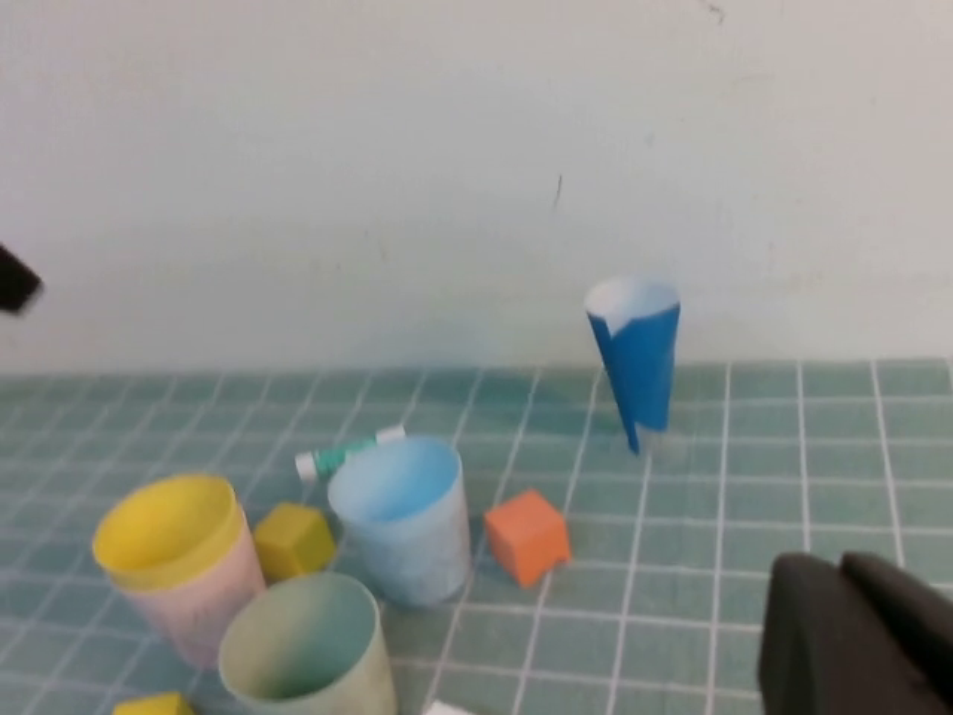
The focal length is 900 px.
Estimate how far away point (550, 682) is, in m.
0.480
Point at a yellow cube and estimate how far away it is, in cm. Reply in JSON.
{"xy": [292, 536], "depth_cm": 54.1}
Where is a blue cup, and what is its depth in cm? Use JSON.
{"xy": [633, 312], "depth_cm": 53.3}
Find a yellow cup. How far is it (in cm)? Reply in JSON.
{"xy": [176, 525], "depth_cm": 50.8}
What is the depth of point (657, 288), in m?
0.531
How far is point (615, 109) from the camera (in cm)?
55.2
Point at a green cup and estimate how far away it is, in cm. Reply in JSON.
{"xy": [303, 651], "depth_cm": 44.8}
